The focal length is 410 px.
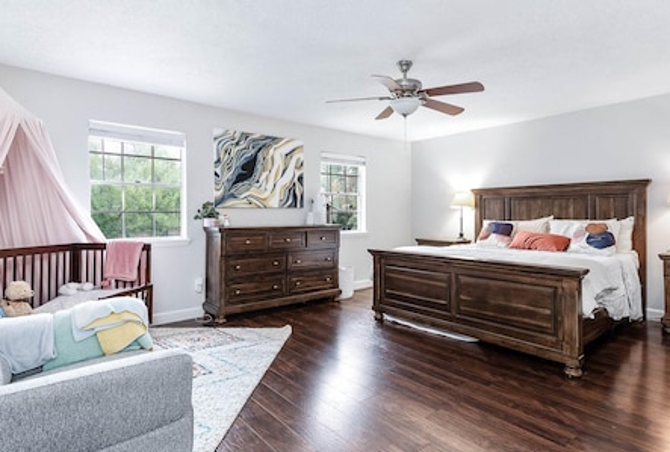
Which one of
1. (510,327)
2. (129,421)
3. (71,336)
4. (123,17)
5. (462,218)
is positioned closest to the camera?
(129,421)

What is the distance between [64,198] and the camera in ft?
11.5

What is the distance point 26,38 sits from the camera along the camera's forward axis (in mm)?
3066

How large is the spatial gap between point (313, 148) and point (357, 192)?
3.83 ft

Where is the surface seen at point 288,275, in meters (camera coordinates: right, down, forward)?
(-0.56, 0.60, 5.10)

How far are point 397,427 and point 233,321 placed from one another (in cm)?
272

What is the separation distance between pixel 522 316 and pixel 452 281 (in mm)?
717

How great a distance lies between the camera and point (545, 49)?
3.08 m

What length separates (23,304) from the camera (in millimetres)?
3058

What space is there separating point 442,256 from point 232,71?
8.64ft

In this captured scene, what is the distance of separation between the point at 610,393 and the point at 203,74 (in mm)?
4083

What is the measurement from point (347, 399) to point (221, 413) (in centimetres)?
77

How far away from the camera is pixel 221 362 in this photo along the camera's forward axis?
3.35 metres

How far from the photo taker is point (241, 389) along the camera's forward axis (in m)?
2.84

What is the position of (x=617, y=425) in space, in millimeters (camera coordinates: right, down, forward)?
(1588, 1111, 2281)

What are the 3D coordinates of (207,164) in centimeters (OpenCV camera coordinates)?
(-149, -75, 487)

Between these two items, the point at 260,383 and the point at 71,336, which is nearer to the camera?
the point at 71,336

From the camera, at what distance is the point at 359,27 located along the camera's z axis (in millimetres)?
2780

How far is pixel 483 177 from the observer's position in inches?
235

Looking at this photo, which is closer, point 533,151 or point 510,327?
point 510,327

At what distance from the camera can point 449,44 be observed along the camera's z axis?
3.02m

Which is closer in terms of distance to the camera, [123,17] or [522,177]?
[123,17]

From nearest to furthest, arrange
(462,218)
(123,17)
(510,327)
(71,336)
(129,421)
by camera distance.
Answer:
(129,421)
(71,336)
(123,17)
(510,327)
(462,218)
